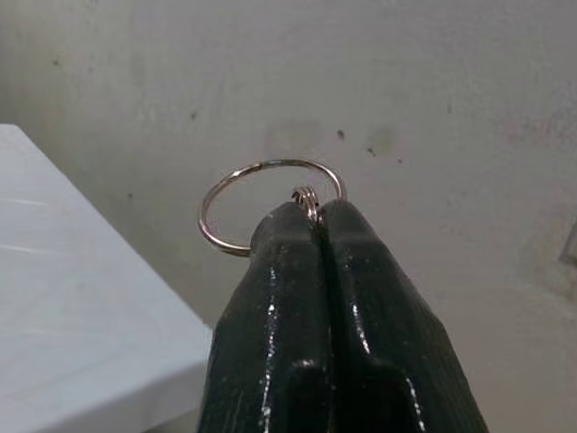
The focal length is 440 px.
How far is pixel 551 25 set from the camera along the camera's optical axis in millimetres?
255

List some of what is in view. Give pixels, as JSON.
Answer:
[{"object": "key ring", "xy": [269, 206]}]

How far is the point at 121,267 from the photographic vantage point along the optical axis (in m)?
0.395

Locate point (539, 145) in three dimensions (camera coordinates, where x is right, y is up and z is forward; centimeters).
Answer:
(15.0, 4.3, 27.0)

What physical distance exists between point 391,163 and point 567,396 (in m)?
0.189

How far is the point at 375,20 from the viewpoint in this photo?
337mm

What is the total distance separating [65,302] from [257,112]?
0.253 meters

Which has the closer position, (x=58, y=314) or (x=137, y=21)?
(x=58, y=314)

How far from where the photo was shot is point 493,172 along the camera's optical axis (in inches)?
11.52

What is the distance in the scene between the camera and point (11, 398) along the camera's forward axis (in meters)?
0.251

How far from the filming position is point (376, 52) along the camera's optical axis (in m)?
0.341

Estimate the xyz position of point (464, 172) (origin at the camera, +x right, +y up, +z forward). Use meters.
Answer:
(0.120, 0.030, 0.307)

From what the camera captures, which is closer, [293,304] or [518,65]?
[293,304]

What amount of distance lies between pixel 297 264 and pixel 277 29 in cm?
39.4

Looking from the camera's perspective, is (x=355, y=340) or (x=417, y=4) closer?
(x=355, y=340)

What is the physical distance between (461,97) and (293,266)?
27.2cm

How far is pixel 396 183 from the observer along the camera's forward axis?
1.139 feet

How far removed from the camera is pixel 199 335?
316 millimetres
